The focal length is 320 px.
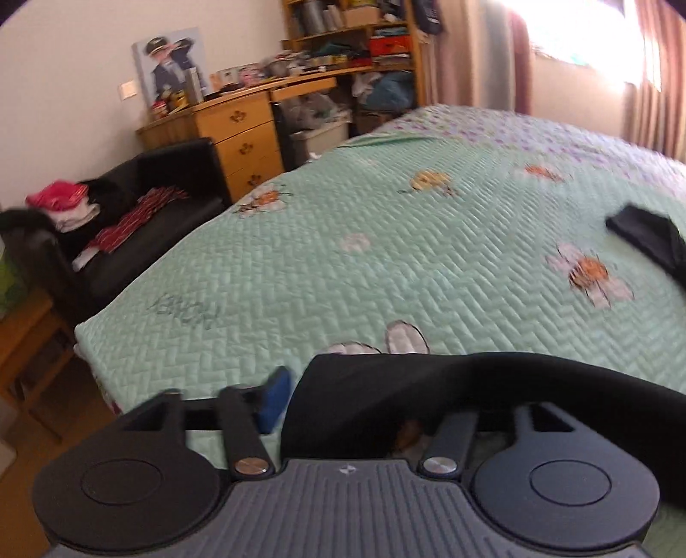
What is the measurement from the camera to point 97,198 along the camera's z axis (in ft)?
2.993

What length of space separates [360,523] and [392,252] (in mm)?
380

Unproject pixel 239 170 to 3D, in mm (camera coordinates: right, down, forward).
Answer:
(-453, -522, 1209)

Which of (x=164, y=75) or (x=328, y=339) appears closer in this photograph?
(x=328, y=339)

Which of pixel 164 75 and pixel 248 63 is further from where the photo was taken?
pixel 248 63

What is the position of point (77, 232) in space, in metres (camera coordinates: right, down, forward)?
(-0.956, -0.223, 0.815)

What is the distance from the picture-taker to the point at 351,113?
1.993 metres

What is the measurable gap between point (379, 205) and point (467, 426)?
47.4 cm

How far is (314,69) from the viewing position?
1.562 m

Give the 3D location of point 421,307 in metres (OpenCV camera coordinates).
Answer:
(0.076, 0.012, 0.330)

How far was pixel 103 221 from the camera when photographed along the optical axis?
89.9 centimetres

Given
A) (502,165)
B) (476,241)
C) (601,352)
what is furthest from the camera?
(502,165)

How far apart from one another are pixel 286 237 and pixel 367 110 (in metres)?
1.914

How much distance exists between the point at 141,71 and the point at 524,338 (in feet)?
5.935

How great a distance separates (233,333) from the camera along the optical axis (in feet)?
1.061

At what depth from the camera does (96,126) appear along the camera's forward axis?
973mm

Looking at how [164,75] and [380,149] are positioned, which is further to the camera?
[164,75]

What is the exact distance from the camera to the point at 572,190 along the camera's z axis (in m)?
0.521

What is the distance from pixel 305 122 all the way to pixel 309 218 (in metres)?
1.635

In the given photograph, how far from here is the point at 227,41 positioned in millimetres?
1378

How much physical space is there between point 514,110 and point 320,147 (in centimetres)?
136.8

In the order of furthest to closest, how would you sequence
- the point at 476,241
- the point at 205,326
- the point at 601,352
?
the point at 476,241
the point at 205,326
the point at 601,352

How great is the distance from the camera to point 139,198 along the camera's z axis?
105.1 centimetres
